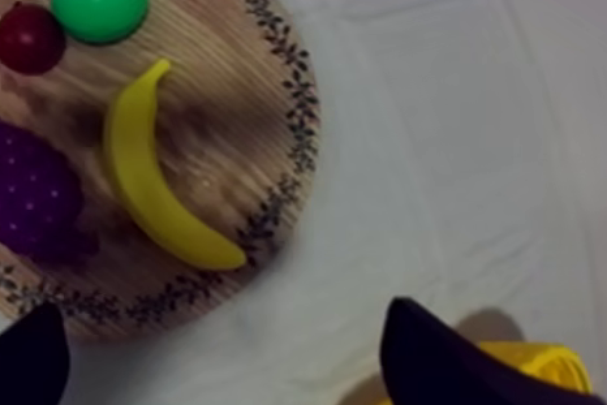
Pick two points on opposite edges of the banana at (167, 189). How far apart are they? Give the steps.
Actual size ≈ 12.5 cm
Opposite edges: (126, 85), (198, 267)
Apparent size = √((198 - 126)² + (267 - 85)²) = 196 px
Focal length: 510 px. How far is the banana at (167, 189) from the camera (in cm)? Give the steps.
Depth = focal length · actual size / apparent size = 510 · 12.5 / 196 = 32.5 cm
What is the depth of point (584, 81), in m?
0.388
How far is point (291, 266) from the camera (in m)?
0.364
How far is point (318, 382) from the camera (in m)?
0.372
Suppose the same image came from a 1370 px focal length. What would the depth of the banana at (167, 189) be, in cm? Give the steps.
Depth = focal length · actual size / apparent size = 1370 · 12.5 / 196 = 87.4 cm
